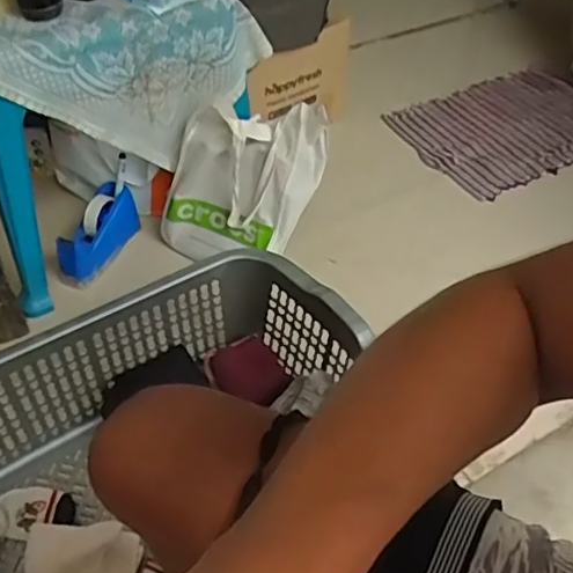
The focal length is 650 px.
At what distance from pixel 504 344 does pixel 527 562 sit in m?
0.203

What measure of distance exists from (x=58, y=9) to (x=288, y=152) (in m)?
0.419

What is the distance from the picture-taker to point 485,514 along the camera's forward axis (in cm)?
46.5

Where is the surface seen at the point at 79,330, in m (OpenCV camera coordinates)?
(-0.286, 0.061, 0.897)

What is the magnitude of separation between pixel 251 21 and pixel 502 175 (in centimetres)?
66.3

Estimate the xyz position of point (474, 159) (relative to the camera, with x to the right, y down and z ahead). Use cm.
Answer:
(42.3, -28.7, 146.1)

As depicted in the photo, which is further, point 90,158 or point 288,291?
point 90,158

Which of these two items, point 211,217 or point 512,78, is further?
point 512,78

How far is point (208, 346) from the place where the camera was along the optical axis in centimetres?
106.8

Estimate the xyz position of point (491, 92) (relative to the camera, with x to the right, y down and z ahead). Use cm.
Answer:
(49.6, -47.0, 156.5)

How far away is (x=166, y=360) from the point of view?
3.294 ft

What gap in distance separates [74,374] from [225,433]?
545 millimetres

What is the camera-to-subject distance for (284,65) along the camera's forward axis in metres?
1.336

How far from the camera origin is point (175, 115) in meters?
1.088

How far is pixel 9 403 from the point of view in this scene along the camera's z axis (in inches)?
35.41

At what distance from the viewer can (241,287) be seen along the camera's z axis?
3.309ft

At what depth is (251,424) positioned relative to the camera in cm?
47.9

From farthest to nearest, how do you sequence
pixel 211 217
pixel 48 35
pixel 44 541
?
pixel 211 217 > pixel 48 35 > pixel 44 541

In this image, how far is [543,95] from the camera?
60.82 inches

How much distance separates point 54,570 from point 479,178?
111.2 cm

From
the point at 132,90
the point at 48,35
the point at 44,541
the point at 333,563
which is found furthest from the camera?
the point at 132,90

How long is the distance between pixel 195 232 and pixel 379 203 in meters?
0.439

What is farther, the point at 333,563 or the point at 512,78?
the point at 512,78
